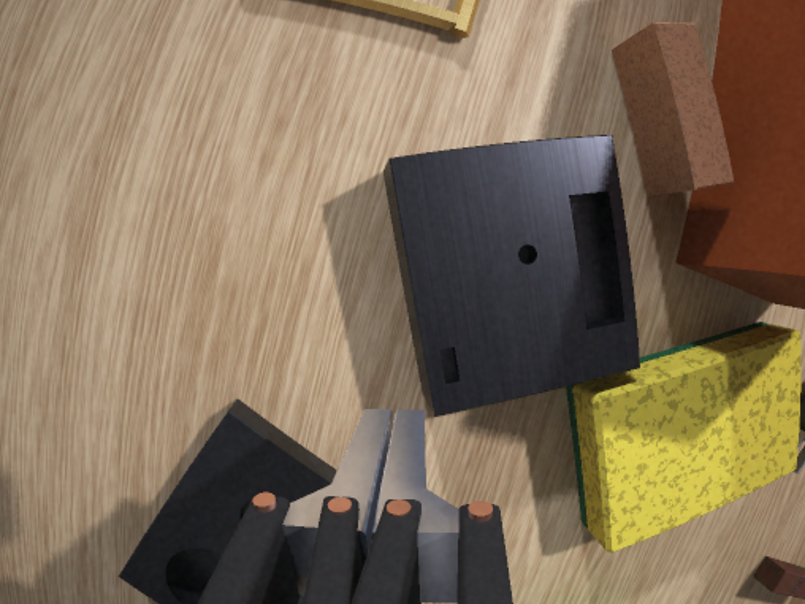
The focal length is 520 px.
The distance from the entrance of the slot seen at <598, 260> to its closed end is 1 cm.
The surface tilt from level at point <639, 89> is 90 degrees.
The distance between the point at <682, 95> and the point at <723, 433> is 13 cm.
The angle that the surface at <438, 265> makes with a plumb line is 90 degrees.
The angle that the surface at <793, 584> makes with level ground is 1 degree.
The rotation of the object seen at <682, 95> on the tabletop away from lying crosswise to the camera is 76 degrees.
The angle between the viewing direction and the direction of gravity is 8 degrees.
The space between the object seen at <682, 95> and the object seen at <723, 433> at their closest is 6 cm.
